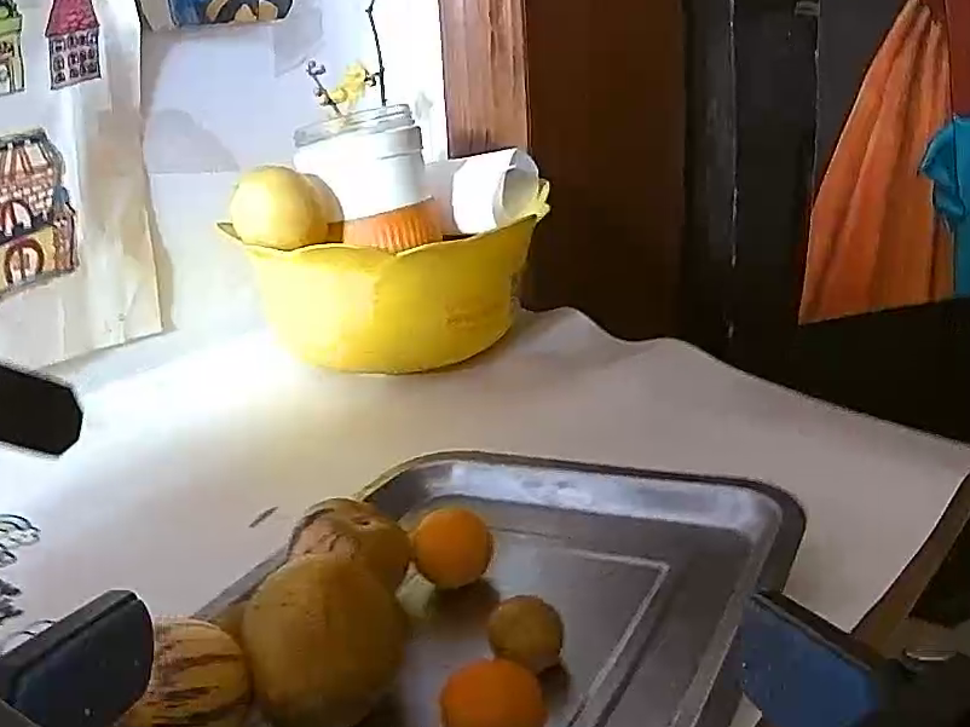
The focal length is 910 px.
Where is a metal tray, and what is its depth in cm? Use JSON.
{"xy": [651, 565], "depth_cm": 35.0}
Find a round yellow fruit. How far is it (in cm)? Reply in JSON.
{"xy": [275, 205], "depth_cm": 50.9}
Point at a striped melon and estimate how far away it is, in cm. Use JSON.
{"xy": [194, 708], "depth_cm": 25.4}
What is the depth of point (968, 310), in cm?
94.7
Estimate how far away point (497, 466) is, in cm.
42.7
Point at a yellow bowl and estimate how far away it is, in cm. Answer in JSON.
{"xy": [348, 309], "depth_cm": 52.7}
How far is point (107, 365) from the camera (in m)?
0.587
